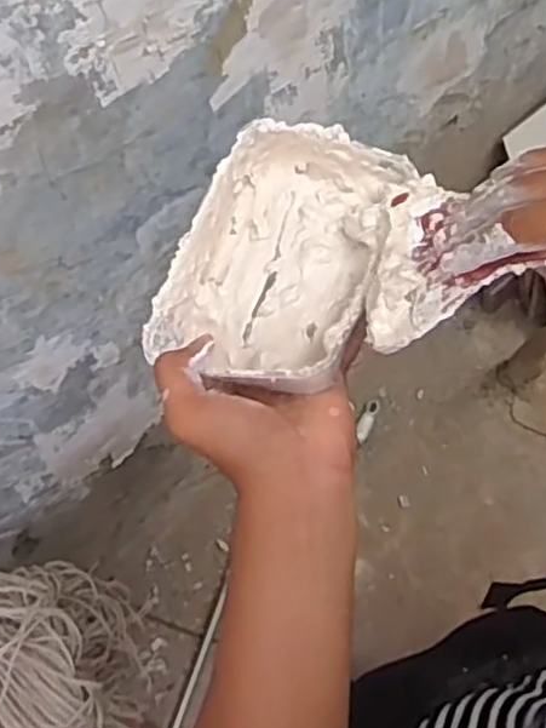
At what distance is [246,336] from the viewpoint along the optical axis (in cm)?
47.9

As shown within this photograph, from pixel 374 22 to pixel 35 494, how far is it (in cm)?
66.9

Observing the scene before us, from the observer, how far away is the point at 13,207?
1.956 ft

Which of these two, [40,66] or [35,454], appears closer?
[40,66]

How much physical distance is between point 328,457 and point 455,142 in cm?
88.1

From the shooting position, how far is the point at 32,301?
70.1 cm

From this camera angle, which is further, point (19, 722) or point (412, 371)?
point (412, 371)

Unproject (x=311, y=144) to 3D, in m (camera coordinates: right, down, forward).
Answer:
(0.024, -0.137, 0.490)

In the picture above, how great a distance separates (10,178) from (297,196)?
0.707 feet

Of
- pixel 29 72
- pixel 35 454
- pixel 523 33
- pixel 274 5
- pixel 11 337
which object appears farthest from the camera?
pixel 523 33

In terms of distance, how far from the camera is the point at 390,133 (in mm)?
987

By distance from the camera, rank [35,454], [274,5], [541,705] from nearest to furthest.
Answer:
[541,705] < [274,5] < [35,454]

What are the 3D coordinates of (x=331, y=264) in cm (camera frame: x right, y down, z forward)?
(3.6, -6.1, 48.7)

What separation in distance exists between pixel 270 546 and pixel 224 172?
223 millimetres

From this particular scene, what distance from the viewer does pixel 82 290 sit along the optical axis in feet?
2.45

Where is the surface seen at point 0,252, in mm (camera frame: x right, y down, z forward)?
(-209, -86, 622)

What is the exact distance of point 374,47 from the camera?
32.26 inches

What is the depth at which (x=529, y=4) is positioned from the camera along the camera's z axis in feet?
3.36

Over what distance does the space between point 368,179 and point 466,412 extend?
117.4 cm

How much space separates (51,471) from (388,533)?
764mm

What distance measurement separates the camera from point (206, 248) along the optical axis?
0.48 metres

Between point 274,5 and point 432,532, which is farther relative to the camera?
point 432,532

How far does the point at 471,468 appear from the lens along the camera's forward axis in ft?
5.15
